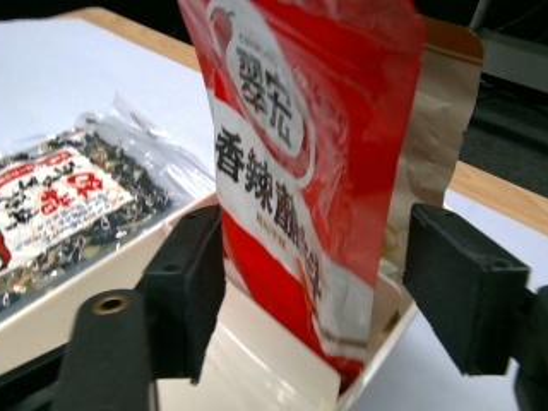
distance from the spot at (427,101) to the red pouch at (298,161)? (Unit: inches) Number only. Answer: 2.3
distance from the spot at (336,29) to the bin at (57,315)? (Unit: inches) Number only. Answer: 7.6
distance from the spot at (293,185) to the spot at (514,110)? (Unit: inches) Number only. Answer: 79.0
distance from the spot at (197,309) to the spot at (273,326)? (Unit: inches) Number only. Answer: 4.8
what is distance of the spot at (273,326) to the camera
(Unit: inches) Number only. Answer: 7.5
Looking at this photo, is the red pouch at (298,161) or the bin at (57,315) farther from where the picture was taken? Answer: bin
I need to know: is the spot at (336,29) over 2 inches from the camera? Answer: Yes.
